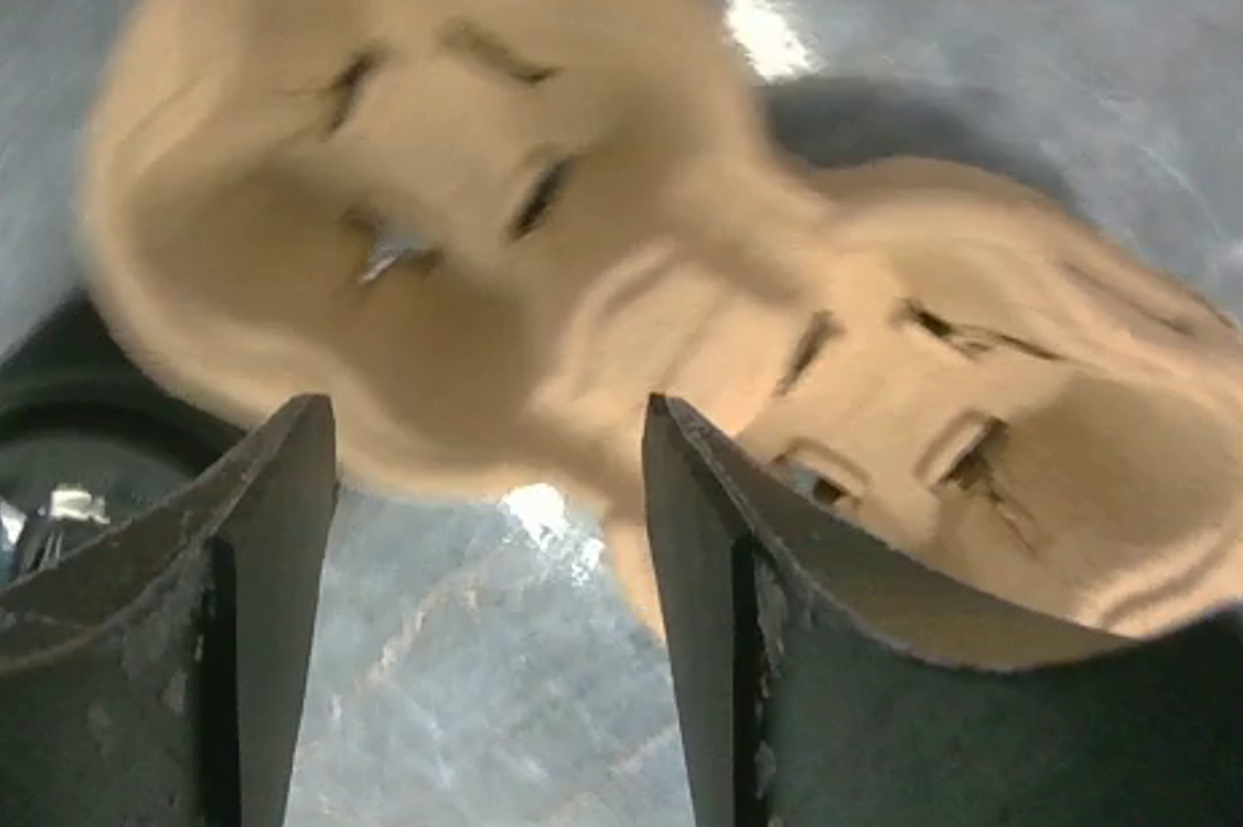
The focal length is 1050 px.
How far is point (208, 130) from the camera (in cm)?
18.6
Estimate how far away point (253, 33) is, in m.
0.181
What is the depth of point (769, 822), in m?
0.084
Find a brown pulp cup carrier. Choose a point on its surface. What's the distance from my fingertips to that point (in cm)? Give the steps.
Where the fingertips would meet: pixel (489, 418), depth ≈ 14.9 cm
Brown pulp cup carrier: pixel (390, 38), depth ≈ 20.2 cm
Forward = object depth - fingertip depth = 20.2 - 14.9 = 5.3 cm
Right of the fingertips ≈ -2.0 cm
Down from the fingertips ≈ -6.5 cm
Distance = sqrt(forward^2 + right^2 + down^2) = sqrt(5.3^2 + (-2.0)^2 + (-6.5)^2) = 8.6 cm
